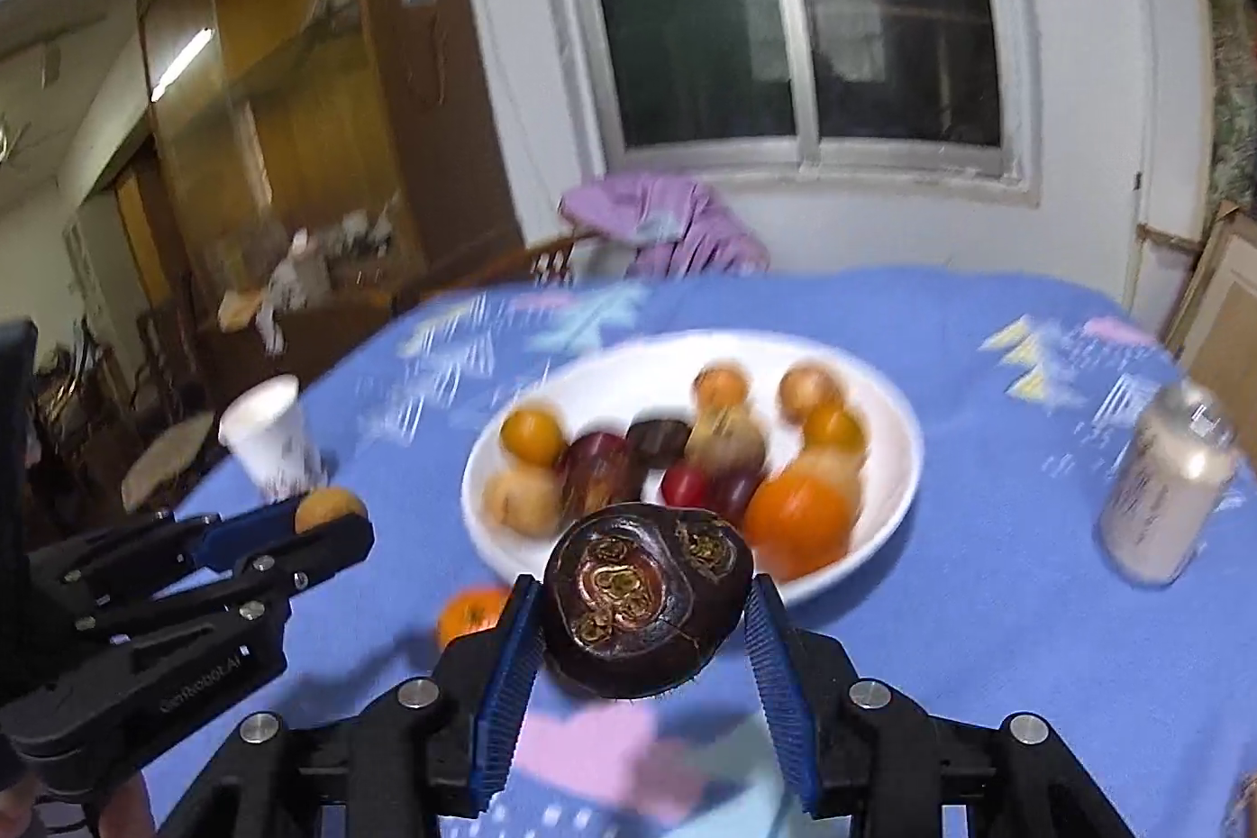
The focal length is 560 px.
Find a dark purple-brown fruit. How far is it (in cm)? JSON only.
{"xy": [649, 610], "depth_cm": 11.3}
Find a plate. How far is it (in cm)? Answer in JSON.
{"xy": [901, 430], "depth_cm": 28.5}
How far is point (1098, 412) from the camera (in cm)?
30.8
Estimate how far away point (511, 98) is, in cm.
124.9
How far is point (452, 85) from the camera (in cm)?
110.1
